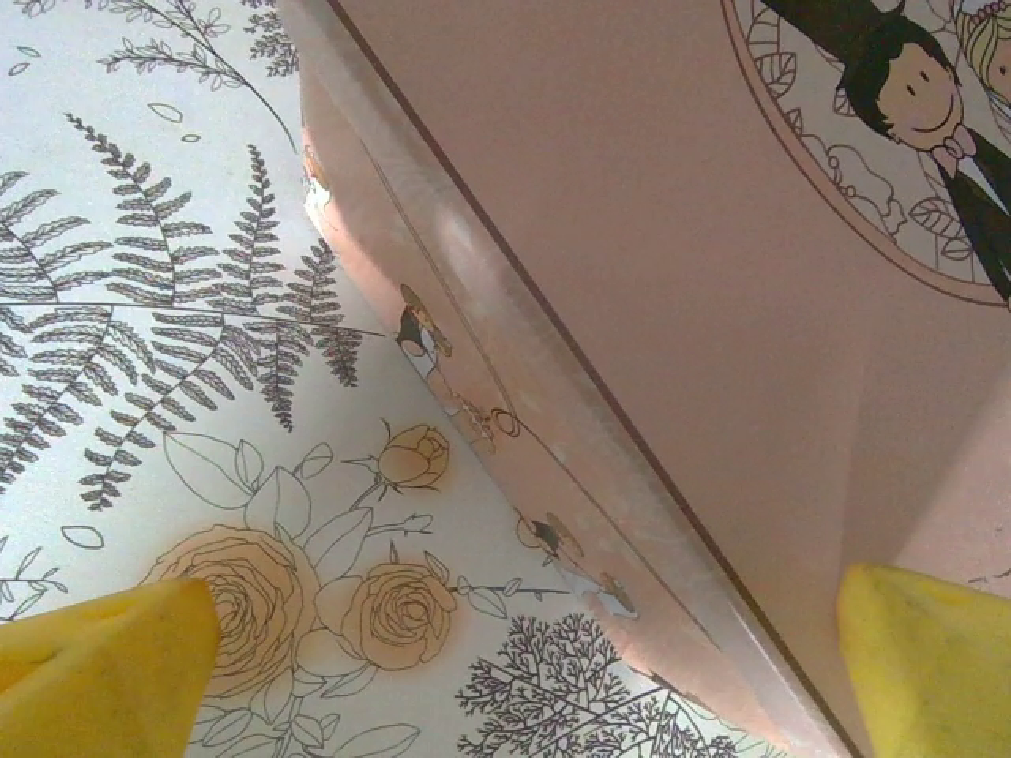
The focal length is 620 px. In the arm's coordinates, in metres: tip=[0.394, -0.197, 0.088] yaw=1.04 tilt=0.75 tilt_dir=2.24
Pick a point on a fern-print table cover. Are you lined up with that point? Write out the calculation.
Fern-print table cover: pixel (218, 422)
Where the gripper would land, going straight down: (434, 575)
Gap right in the picture ≈ -0.055 m
Gap up in the picture ≈ 0.038 m
Picture right, in the arm's axes = (cos(yaw), sin(yaw)) = (cos(1.04), sin(1.04)) = (0.506, 0.862)
Picture up, in the arm's axes = (-sin(yaw), cos(yaw)) = (-0.862, 0.506)
Move = gap right × picture right + gap up × picture up = -0.055 × (0.506, 0.862) + 0.038 × (-0.862, 0.506) = (-0.061, -0.028) m
Target = tip + move = (0.394, -0.197) + (-0.061, -0.028) = (0.333, -0.225) m
Distance to move = √((-0.061)² + (-0.028)²) = 0.067 m
Lined up (within 0.02 m)? 0.067 ≥ 0.02, so no
